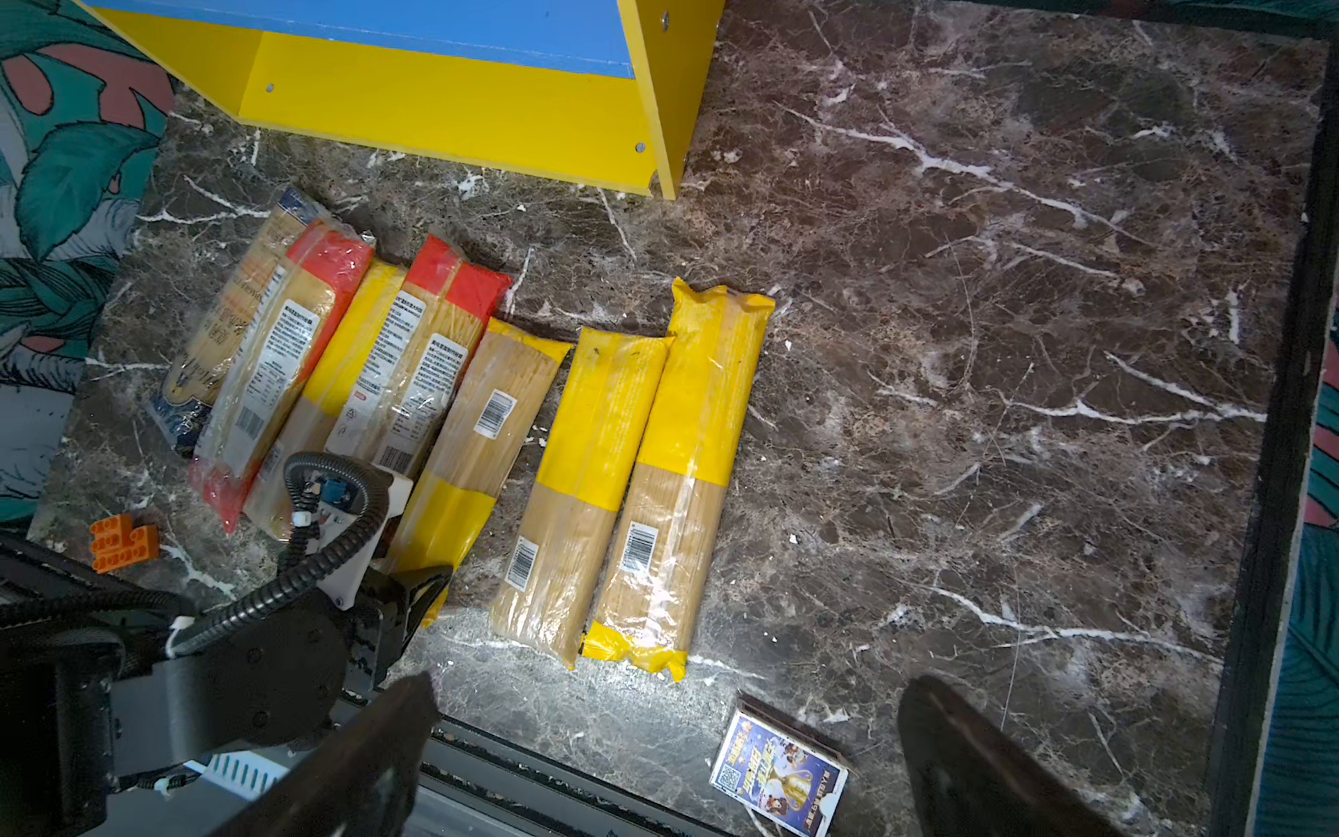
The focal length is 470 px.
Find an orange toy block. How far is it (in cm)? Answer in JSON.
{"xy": [123, 540], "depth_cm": 47.4}
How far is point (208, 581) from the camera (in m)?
0.476
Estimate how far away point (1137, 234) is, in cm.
38.6
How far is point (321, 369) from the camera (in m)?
0.444
